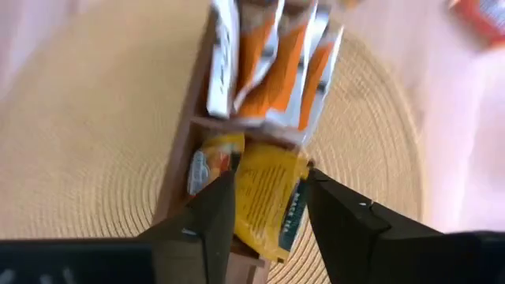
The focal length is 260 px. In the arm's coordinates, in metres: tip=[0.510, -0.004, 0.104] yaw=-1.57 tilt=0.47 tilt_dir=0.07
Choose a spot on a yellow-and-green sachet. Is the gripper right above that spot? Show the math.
Yellow-and-green sachet: at (272, 201)
Where the gripper would land: (272, 179)
Error right in the image ≈ 0.000 m
Error up in the image ≈ -0.012 m
Image right, in the arm's axes = (cos(yaw), sin(yaw)) = (cos(-1.57), sin(-1.57)) = (0.001, -1.000)
Image up, in the arm's axes = (-sin(yaw), cos(yaw)) = (1.000, 0.001)
Move = error right × image right + error up × image up = 0.000 × (0.001, -1.000) + (-0.012) × (1.000, 0.001) = (-0.012, 0.000) m
Goal = tip + move = (0.510, -0.004) + (-0.012, 0.000) = (0.498, -0.004) m
Length of the move = √((-0.012)² + 0.000²) = 0.012 m
Lined up (within 0.02 m)? 0.012 < 0.02, so yes
